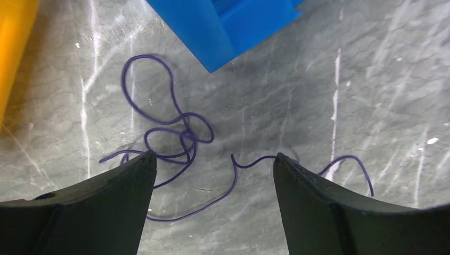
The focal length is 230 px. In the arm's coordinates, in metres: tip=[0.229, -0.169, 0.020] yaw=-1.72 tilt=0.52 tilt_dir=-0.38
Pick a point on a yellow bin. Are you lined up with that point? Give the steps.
Yellow bin: pixel (17, 10)
Spot straight below the gripper: (213, 145)
Offset right in the image: about -0.083 m
Offset up in the image: about 0.081 m
Image right, in the arm's axes = (cos(yaw), sin(yaw)) = (cos(-1.72), sin(-1.72)) = (-0.149, -0.989)
Image up, in the arm's axes = (-sin(yaw), cos(yaw)) = (0.989, -0.149)
Move = offset right * image right + offset up * image up = -0.083 * (-0.149, -0.989) + 0.081 * (0.989, -0.149) = (0.092, 0.070) m
Goal = tip + move = (0.229, -0.169) + (0.092, 0.070) = (0.321, -0.099) m
Length of the move = sqrt(0.092^2 + 0.070^2) = 0.116 m
Lined up (within 0.02 m)? 0.116 >= 0.02, so no
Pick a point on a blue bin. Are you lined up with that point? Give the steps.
Blue bin: pixel (221, 26)
Spot straight below the gripper: (213, 145)
Offset right in the image: about -0.004 m
Offset up in the image: about 0.074 m
Image right, in the arm's axes = (cos(yaw), sin(yaw)) = (cos(-1.72), sin(-1.72)) = (-0.149, -0.989)
Image up, in the arm's axes = (-sin(yaw), cos(yaw)) = (0.989, -0.149)
Move = offset right * image right + offset up * image up = -0.004 * (-0.149, -0.989) + 0.074 * (0.989, -0.149) = (0.074, -0.007) m
Goal = tip + move = (0.229, -0.169) + (0.074, -0.007) = (0.303, -0.176) m
Length of the move = sqrt(0.074^2 + (-0.007)^2) = 0.074 m
Lined up (within 0.02 m)? 0.074 >= 0.02, so no
